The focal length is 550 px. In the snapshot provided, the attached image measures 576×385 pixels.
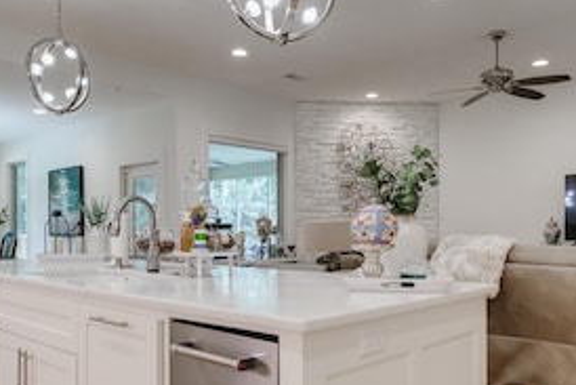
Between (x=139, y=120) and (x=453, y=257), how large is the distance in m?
4.63

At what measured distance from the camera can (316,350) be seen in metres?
1.21

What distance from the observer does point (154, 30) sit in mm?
4906

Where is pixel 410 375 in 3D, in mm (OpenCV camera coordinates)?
(340, 512, 1498)

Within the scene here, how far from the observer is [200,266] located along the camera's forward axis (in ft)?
7.28

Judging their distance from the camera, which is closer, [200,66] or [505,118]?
[200,66]

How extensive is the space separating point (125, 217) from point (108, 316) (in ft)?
3.45

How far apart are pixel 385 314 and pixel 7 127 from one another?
8.08m

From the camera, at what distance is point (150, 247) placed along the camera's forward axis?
2524mm

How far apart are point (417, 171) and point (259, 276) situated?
78 cm

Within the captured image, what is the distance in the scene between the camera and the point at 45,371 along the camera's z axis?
79.4 inches

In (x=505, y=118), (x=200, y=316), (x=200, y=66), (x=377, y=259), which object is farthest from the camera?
(x=505, y=118)

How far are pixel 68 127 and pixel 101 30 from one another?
346 centimetres

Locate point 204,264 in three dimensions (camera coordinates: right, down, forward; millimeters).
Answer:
(-346, 305, 2267)

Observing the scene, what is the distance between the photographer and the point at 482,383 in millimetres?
1833

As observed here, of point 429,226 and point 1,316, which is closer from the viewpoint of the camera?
point 1,316

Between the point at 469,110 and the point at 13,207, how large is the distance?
24.6ft

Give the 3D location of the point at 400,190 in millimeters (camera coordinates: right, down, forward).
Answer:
(420, 2, 2088)

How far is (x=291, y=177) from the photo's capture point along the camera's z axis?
7.36m

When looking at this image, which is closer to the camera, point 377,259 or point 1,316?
point 377,259

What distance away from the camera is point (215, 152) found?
885cm

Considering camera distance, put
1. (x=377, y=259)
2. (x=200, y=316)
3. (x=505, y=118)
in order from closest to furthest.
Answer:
(x=200, y=316) < (x=377, y=259) < (x=505, y=118)
